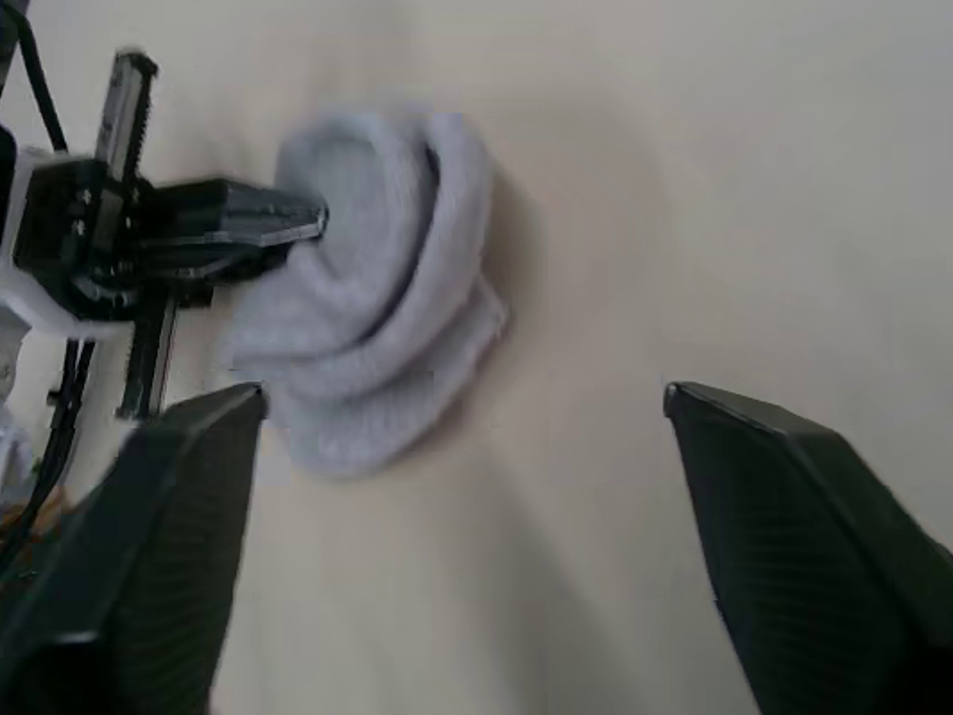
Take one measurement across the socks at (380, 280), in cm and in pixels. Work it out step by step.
Actual span ≈ 9.6 cm
Opposite edges: (324, 472), (429, 116)
Span in the image = √((429 − 324)² + (472 − 116)²) = 371 px
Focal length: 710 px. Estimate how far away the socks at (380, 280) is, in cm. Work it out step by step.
Distance = focal length × actual span ÷ span in the image = 710 × 9.6 ÷ 371 = 18.4 cm
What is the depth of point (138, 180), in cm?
22.9
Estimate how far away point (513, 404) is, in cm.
15.8
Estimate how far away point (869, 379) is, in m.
0.11
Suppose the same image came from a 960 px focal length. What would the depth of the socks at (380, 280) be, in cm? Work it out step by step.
Distance = focal length × actual span ÷ span in the image = 960 × 9.6 ÷ 371 = 24.8 cm
